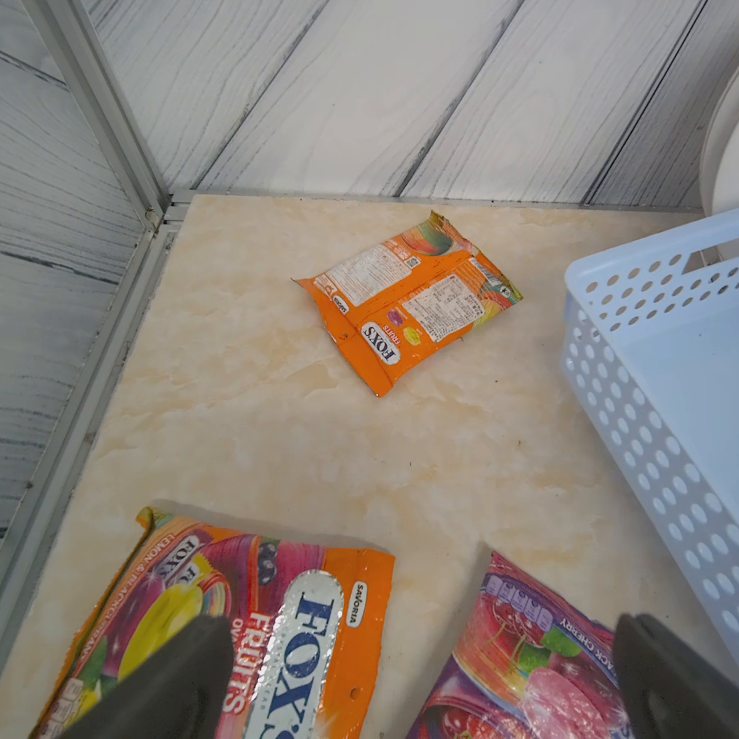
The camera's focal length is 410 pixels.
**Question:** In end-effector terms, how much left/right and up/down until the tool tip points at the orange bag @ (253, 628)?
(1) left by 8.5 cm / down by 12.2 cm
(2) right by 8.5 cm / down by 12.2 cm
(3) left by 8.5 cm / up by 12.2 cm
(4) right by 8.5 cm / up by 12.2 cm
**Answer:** (1) left by 8.5 cm / down by 12.2 cm

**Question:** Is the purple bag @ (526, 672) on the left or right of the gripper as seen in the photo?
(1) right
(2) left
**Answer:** (1) right

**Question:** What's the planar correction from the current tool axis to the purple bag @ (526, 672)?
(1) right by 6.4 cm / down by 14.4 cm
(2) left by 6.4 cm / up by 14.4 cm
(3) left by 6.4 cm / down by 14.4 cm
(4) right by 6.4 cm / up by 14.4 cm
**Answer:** (1) right by 6.4 cm / down by 14.4 cm

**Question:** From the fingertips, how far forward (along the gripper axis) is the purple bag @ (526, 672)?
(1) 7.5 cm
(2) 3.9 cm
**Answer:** (1) 7.5 cm

